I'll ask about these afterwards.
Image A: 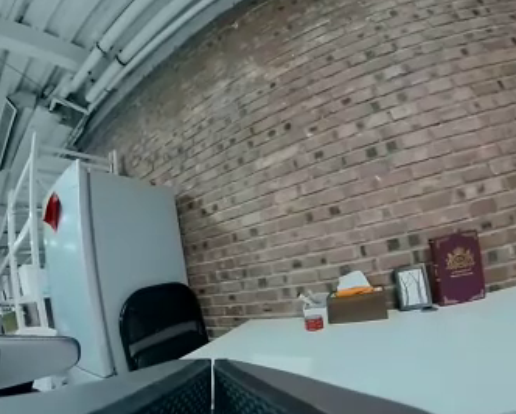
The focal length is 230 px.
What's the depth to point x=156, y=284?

37.2 in

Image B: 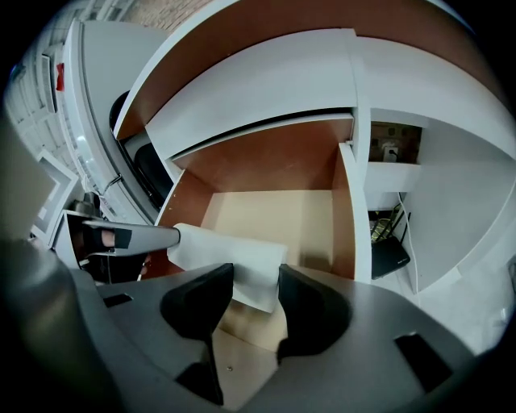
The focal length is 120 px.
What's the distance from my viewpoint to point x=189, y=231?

5.4 in

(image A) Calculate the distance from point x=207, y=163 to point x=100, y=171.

22.2 in

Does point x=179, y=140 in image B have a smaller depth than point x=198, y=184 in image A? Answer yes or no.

yes

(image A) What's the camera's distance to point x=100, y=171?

33.8 in

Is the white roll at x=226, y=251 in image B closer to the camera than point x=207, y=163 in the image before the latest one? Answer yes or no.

yes

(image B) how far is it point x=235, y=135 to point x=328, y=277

6.5 in

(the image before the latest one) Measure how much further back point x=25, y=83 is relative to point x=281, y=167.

15.7 in

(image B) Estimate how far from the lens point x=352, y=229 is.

3.2 in

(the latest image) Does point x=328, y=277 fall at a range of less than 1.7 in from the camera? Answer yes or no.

no

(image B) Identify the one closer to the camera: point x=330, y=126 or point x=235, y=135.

point x=330, y=126

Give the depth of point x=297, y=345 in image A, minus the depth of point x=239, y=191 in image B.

14.6 in

